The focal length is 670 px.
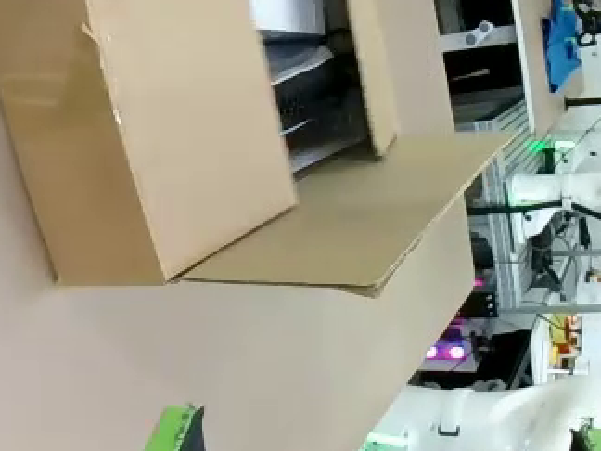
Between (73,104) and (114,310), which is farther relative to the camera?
(114,310)

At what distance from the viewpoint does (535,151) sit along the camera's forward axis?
2.296m

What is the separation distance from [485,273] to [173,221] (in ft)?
6.150

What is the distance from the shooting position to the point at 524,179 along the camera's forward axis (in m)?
1.908

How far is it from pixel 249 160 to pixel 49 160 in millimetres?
124

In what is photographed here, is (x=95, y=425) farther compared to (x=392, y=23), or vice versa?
(x=392, y=23)

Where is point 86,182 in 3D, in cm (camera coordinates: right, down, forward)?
(-12.1, -2.5, 36.6)

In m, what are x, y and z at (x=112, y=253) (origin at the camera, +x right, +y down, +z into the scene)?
(-0.108, 0.015, 0.376)

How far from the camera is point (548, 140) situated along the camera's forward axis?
250.8 centimetres

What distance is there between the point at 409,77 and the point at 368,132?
37.5 cm

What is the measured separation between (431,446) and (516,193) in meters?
1.099

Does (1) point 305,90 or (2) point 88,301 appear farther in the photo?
(1) point 305,90

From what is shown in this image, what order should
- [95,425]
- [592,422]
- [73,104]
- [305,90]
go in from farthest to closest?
[592,422] > [305,90] > [95,425] > [73,104]

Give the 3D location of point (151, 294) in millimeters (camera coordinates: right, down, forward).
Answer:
(-114, 51, 501)

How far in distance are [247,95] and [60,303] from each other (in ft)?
0.600

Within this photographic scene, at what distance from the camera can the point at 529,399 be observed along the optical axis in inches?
37.31

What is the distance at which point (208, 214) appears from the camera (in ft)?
1.280

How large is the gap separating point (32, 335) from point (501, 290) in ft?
5.764

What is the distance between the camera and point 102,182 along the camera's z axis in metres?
0.359

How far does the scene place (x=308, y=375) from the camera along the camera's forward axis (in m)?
0.680

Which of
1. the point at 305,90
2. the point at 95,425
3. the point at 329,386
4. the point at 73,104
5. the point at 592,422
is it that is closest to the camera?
the point at 73,104

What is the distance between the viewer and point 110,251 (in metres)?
0.377

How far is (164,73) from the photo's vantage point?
35.9 cm
